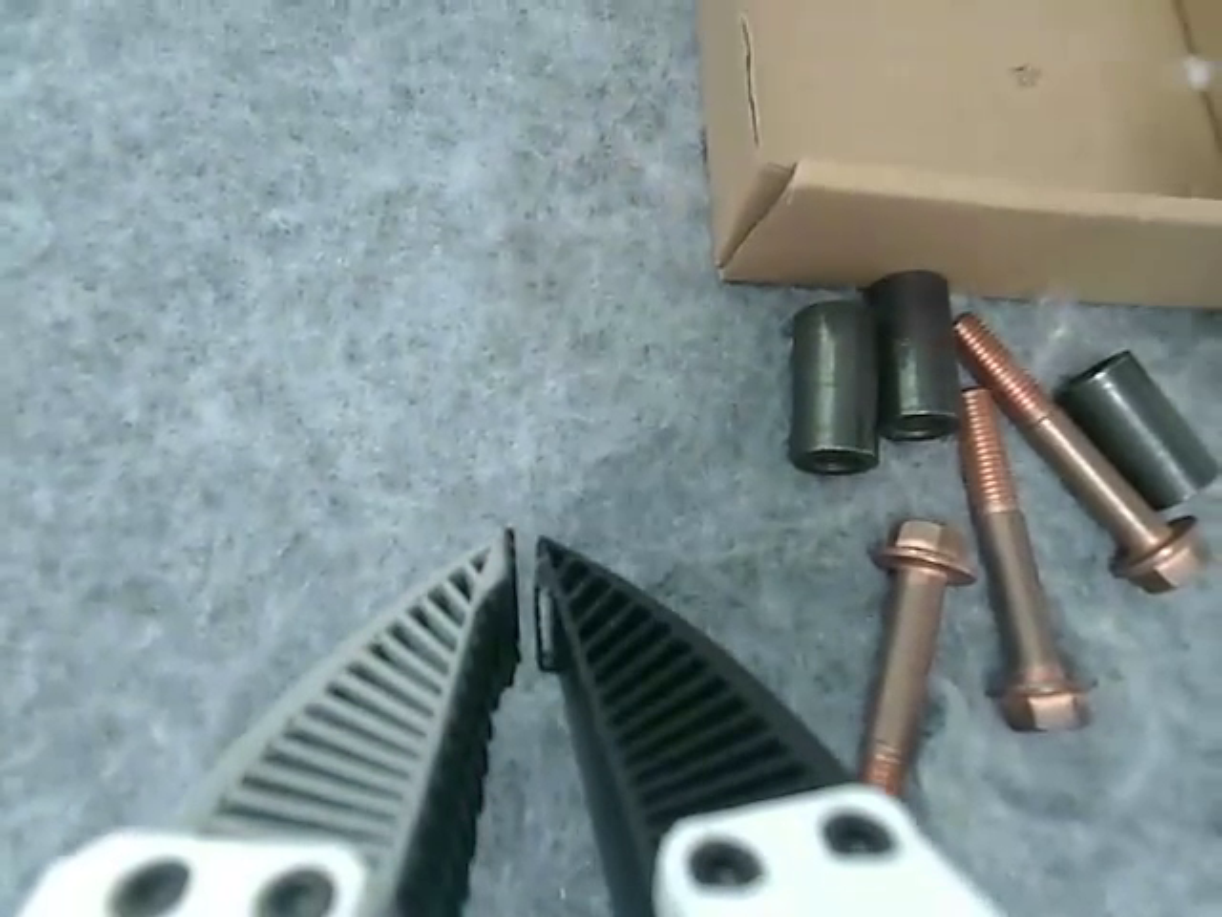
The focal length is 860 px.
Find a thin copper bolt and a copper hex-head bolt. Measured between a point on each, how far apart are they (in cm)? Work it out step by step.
Thin copper bolt: pixel (1041, 698), depth ≈ 17.5 cm
Copper hex-head bolt: pixel (927, 558), depth ≈ 17.5 cm
Difference in the image plane ≈ 3.6 cm
Depth difference = 17.5 − 17.5 = 0.0 cm
Total distance = √(difference in the image plane² + depth difference²) = √(3.6² + 0.0²) = 3.6 cm
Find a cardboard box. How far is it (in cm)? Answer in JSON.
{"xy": [1020, 148], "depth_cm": 22.4}
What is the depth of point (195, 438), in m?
0.17
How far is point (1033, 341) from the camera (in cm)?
21.0
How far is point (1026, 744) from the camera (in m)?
0.18
